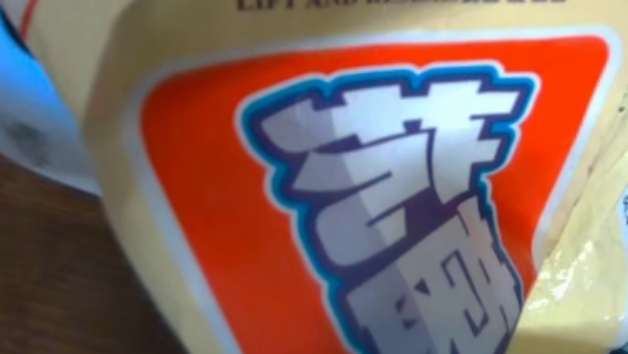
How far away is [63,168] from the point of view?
0.585ft

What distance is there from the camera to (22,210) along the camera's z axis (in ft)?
0.642

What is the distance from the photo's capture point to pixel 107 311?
0.193m

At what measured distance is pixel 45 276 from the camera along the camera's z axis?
19.3cm

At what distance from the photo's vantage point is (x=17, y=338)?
0.189 m

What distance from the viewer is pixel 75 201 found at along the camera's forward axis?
0.198 meters

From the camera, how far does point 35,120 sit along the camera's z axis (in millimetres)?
147
